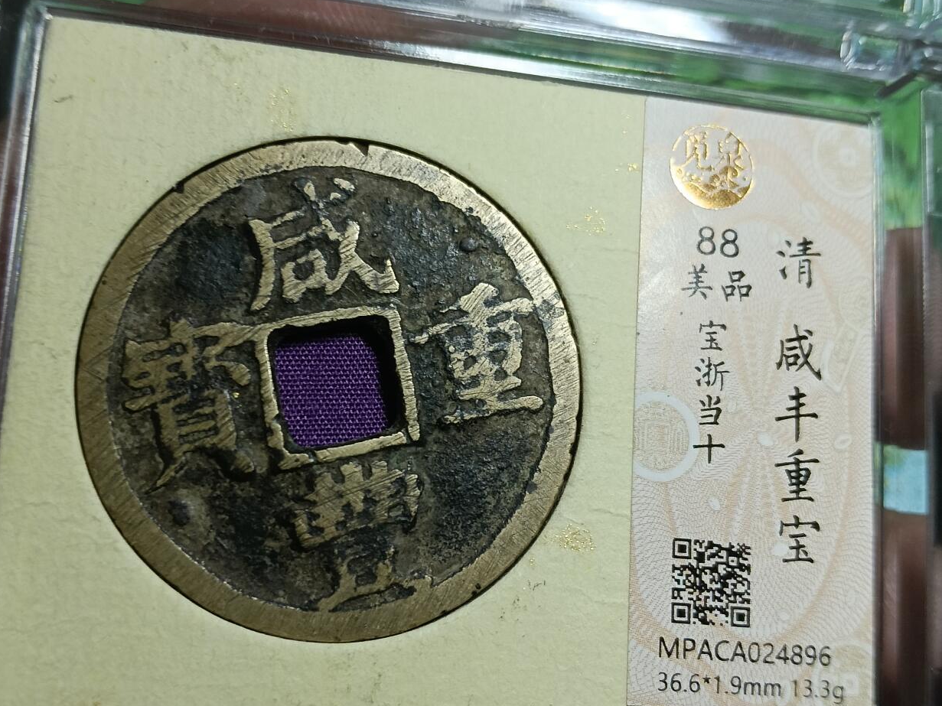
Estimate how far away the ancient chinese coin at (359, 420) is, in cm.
7.9
